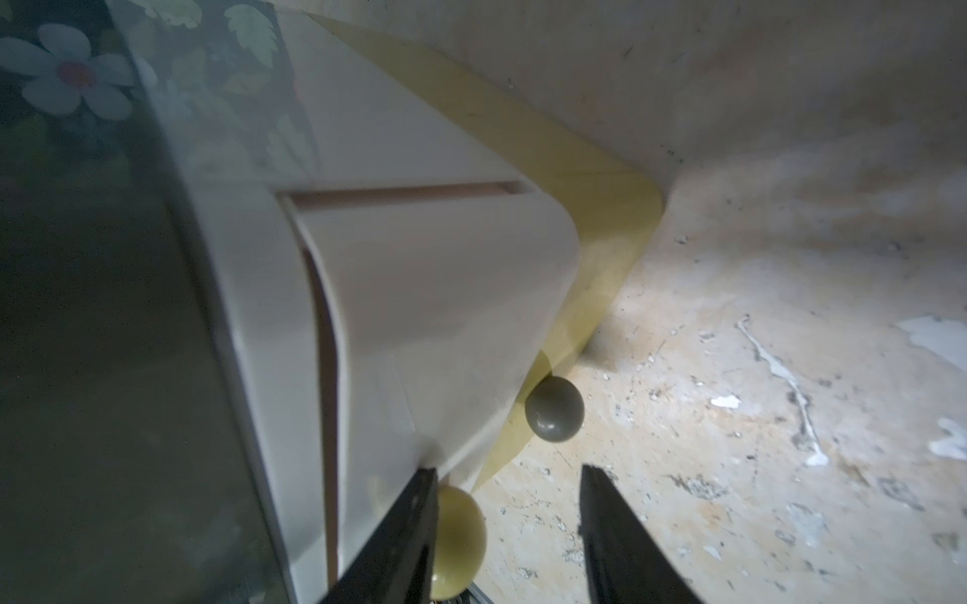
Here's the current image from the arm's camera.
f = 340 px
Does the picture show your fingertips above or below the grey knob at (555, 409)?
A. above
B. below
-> B.
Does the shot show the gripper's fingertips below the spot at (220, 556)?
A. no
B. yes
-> A.
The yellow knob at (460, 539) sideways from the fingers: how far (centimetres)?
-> left by 1.2 centimetres
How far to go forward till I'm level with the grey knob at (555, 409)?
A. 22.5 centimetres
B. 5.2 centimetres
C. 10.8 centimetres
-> B.
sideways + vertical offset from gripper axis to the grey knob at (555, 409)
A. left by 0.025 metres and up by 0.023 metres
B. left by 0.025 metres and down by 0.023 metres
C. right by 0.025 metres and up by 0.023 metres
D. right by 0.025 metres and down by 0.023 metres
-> D.
